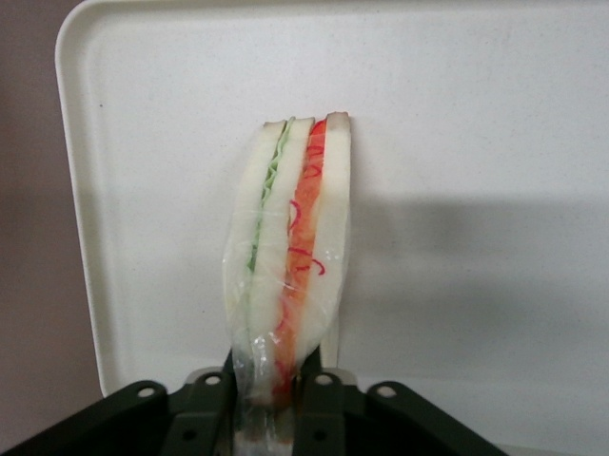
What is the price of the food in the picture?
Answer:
Can't tell from the photo
Could you check which is nearer to the camera, the sandwich near (290, 257) or pixel (454, 299)? Tell me briefly.
Answer:
The sandwich near (290, 257), by the look of it.
If you measured from the camera, would the cream-white tray near (476, 142) or pixel (104, 372) be closer? Tell me briefly.
Answer:
The nearer one is the cream-white tray near (476, 142).
What's the as-the-crow-flies distance from pixel (454, 299) to the sandwich near (290, 257)? Roughly is fine. Tell me briefly.
Answer:
Looks like 11 cm.
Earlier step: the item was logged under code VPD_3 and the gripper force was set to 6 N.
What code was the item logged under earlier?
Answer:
VPD_3
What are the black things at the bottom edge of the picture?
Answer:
The gripper's jaws
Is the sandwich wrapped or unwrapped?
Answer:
Wrapped in clear plastic
